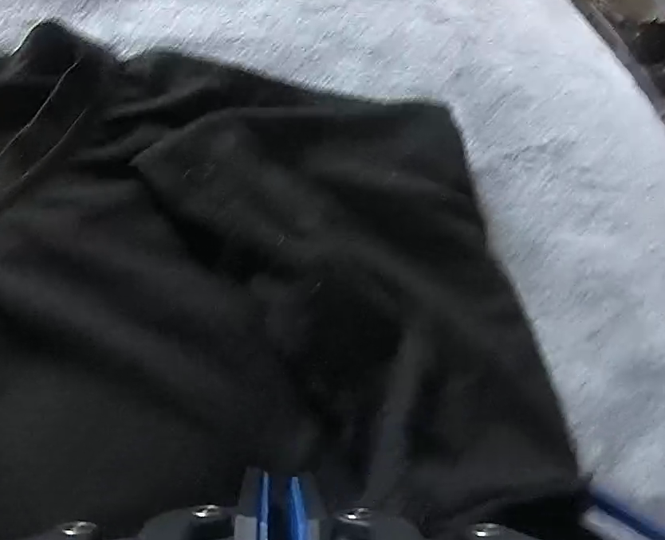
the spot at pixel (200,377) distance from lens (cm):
17.1
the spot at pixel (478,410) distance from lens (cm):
20.0
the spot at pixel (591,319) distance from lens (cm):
27.8
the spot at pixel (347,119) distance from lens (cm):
24.8
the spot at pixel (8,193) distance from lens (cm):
17.4
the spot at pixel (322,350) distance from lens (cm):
19.1
